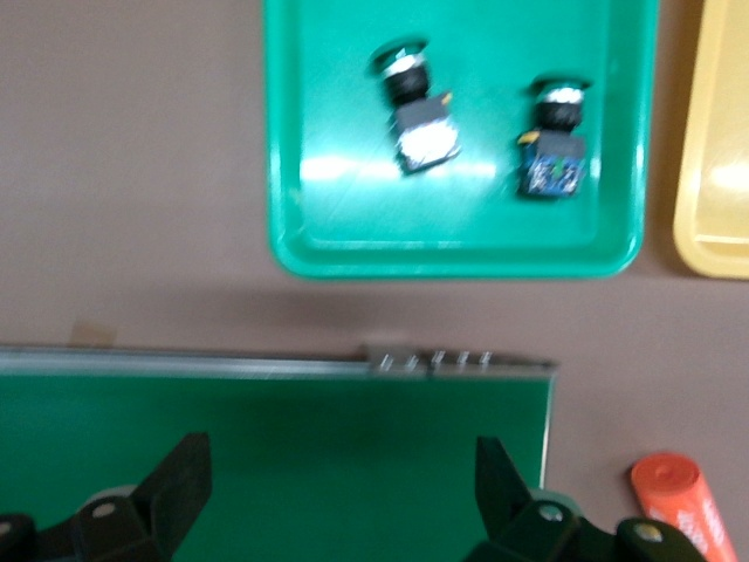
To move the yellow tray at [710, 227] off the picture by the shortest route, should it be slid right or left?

right

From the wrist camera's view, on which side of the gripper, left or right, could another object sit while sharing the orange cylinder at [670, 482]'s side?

right

